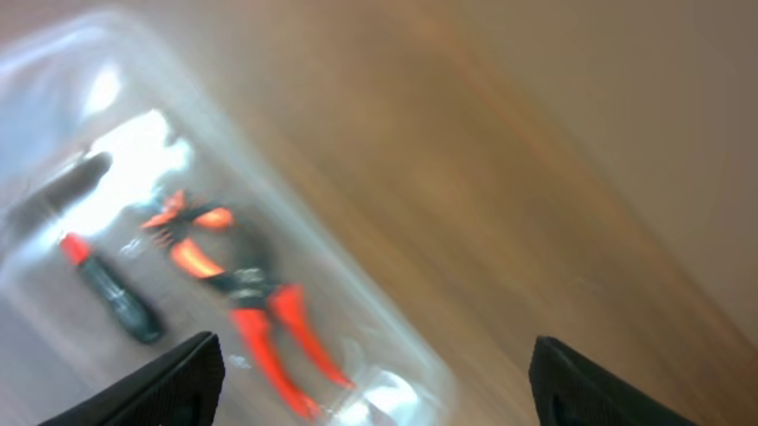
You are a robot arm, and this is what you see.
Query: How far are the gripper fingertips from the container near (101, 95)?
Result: 36.5 centimeters.
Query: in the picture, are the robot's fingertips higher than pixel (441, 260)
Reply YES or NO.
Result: NO.
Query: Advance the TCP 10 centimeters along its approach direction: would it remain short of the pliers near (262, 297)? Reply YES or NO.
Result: YES.
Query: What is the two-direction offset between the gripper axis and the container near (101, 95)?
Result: Left by 24.2 centimeters; up by 2.6 centimeters.
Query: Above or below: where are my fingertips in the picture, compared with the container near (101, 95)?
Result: Below.
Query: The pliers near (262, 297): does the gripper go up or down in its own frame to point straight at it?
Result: Down.
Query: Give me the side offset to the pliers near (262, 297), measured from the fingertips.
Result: Left by 9.8 centimeters.
